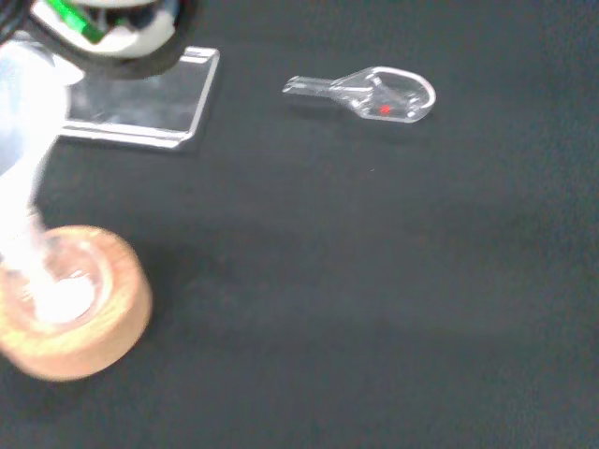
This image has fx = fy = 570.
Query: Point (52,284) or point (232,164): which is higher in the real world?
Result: Point (52,284).
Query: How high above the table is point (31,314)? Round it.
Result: 3 centimeters.
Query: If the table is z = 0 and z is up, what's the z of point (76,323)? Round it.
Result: 3 centimeters.
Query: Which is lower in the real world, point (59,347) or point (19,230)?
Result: Point (59,347).
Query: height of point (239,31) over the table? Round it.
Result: 0 centimeters.
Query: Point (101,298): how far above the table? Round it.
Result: 3 centimeters.
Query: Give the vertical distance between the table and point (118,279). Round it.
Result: 3 centimeters.
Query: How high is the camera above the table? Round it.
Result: 29 centimeters.
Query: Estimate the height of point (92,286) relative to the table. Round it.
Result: 3 centimeters.
